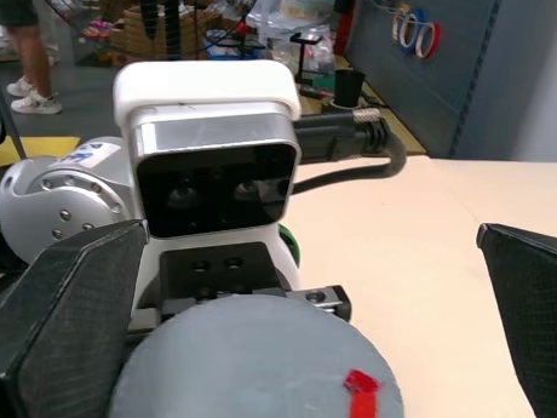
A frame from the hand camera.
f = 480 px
the surface at [130, 417] z-depth	3 in
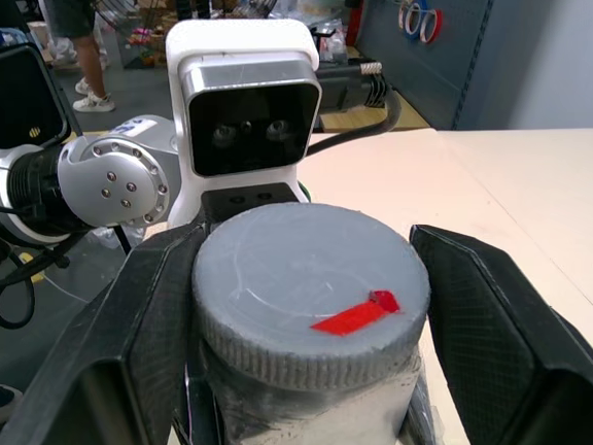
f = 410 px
the surface at [582, 353] z-depth	2 in
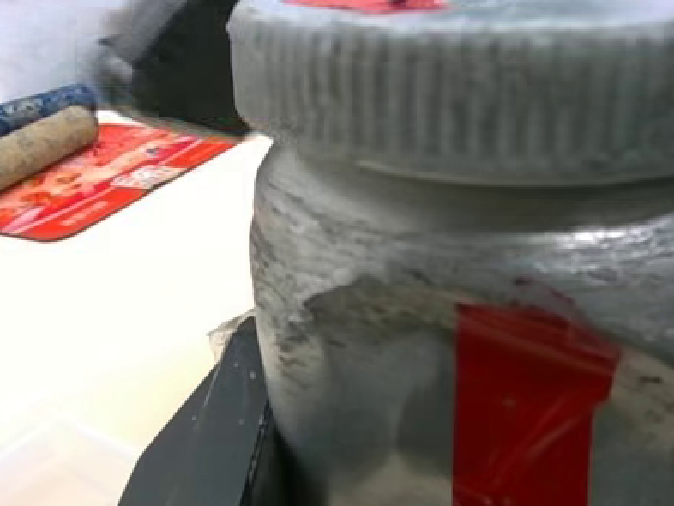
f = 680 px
the surface at [367, 271] z-depth	2 in
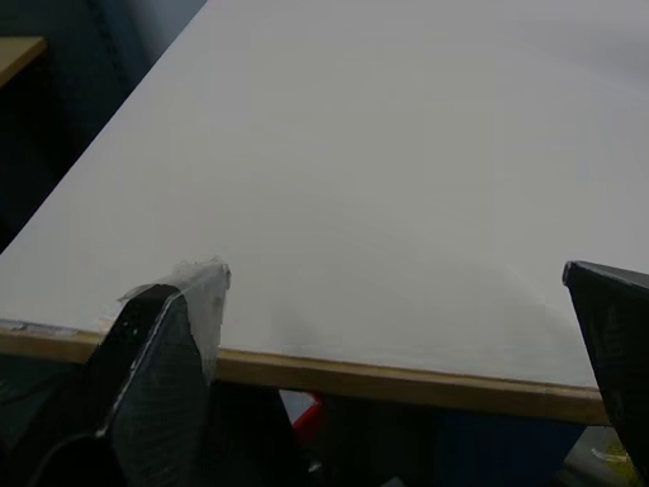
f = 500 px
the surface at [437, 265] z-depth	7 in
